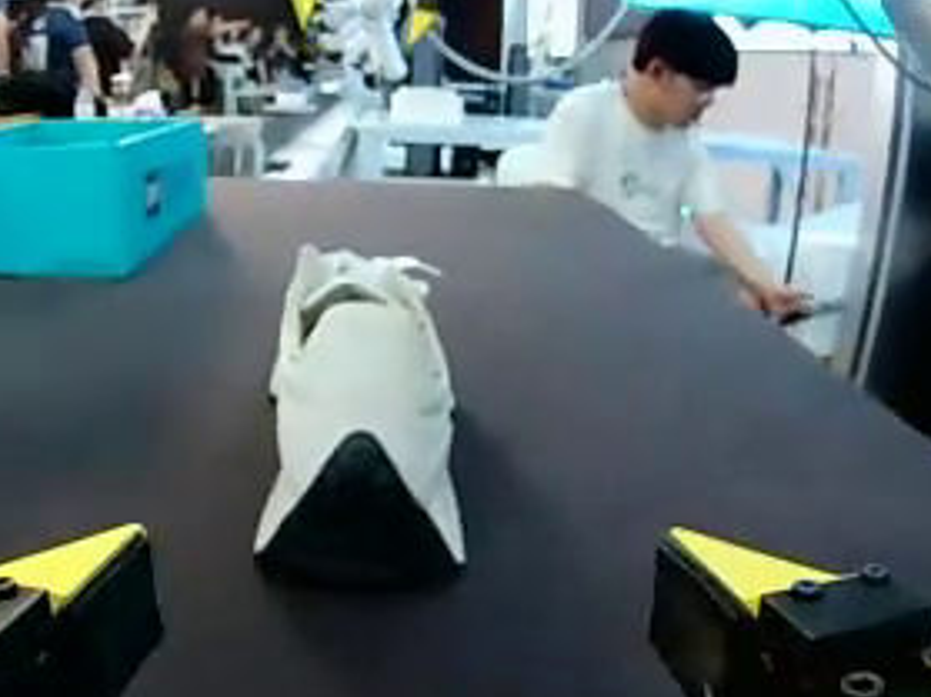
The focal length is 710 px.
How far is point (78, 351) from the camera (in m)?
0.506
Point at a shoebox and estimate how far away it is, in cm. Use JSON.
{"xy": [68, 198], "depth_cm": 65.5}
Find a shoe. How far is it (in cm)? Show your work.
Pixel: (365, 505)
Endpoints: (278, 412), (447, 428)
Apparent size = √((447 − 278)² + (428 − 412)²) = 170 px
Actual size ≈ 7.0 cm
Depth = focal length × actual size ÷ apparent size = 710 × 7.0 ÷ 170 = 29.2 cm
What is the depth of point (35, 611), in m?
0.068
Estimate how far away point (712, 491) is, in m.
0.358
